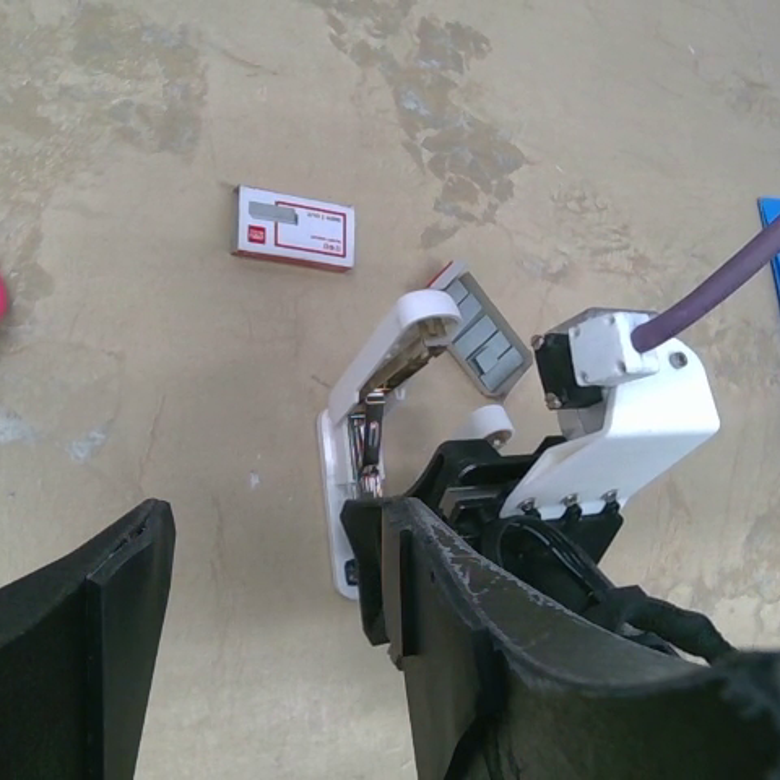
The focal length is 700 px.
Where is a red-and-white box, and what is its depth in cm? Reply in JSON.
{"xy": [294, 231], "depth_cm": 38.4}
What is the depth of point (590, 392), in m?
0.211
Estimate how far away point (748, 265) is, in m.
0.175
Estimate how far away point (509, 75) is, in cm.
49.0
